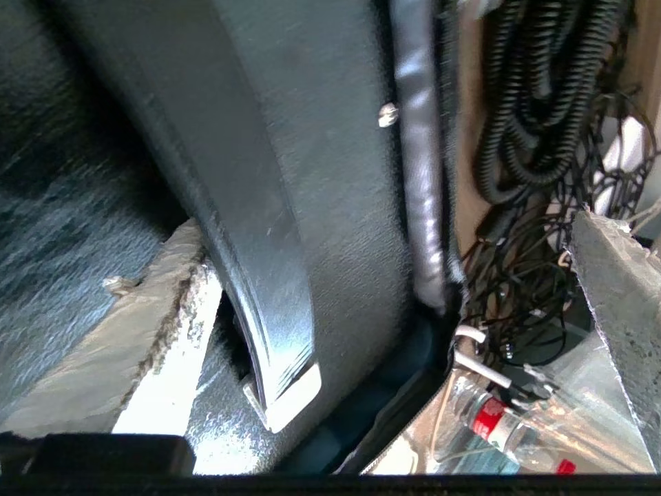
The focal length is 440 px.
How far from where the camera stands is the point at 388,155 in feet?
0.517

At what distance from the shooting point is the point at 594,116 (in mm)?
583

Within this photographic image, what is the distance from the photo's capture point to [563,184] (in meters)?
0.621

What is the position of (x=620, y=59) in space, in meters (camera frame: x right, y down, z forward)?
(0.432, -0.281, 0.627)

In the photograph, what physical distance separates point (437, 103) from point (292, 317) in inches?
3.37

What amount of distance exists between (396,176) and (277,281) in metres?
0.068

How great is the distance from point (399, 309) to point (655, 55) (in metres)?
0.718

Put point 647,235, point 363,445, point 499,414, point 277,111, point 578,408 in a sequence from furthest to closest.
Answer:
point 647,235
point 499,414
point 578,408
point 363,445
point 277,111

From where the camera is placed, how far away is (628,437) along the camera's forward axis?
0.492 meters

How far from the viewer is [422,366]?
9.00 inches

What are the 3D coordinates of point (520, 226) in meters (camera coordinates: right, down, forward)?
(0.275, -0.031, 0.620)

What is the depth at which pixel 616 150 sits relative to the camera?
0.624 m

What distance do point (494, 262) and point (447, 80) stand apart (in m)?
0.519

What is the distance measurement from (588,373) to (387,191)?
50.6 cm

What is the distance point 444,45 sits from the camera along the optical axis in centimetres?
13.9

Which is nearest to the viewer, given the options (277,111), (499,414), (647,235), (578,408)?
(277,111)

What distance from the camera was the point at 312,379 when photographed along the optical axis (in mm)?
163

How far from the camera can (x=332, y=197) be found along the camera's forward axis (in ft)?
0.488

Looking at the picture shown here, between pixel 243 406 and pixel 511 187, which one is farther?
pixel 511 187

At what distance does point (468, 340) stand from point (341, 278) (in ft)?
1.795

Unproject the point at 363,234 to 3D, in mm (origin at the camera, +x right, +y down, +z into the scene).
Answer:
(13, -5, 167)

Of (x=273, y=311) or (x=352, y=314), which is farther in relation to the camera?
(x=352, y=314)
